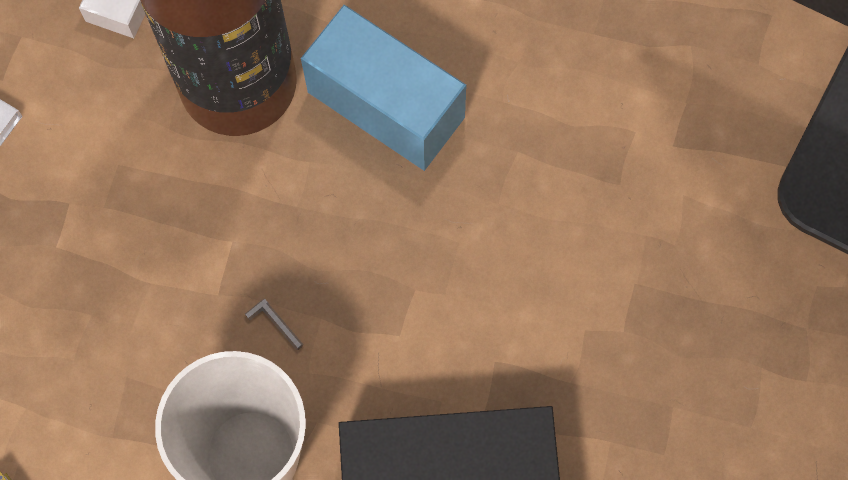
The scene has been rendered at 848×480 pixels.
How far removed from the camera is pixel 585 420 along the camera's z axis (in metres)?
0.939

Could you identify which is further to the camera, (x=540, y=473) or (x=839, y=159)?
(x=839, y=159)

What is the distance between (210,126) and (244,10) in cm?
16.0

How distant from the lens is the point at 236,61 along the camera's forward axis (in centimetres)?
88.9

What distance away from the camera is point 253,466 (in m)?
0.929

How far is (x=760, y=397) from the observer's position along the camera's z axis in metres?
0.942

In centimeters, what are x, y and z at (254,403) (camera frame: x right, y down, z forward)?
(-10.0, 9.6, 92.2)

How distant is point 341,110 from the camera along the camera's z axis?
0.988 metres

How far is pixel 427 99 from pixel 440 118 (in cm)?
1.4

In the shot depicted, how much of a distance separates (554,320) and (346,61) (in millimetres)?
202

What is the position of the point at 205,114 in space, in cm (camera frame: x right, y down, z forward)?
(-13.5, -7.8, 96.8)

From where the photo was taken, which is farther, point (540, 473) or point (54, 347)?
point (54, 347)

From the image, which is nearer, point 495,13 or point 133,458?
point 133,458

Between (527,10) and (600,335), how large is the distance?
221 mm

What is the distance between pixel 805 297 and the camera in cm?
96.0

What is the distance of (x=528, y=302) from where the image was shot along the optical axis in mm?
961

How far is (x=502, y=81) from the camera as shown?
100.4 centimetres
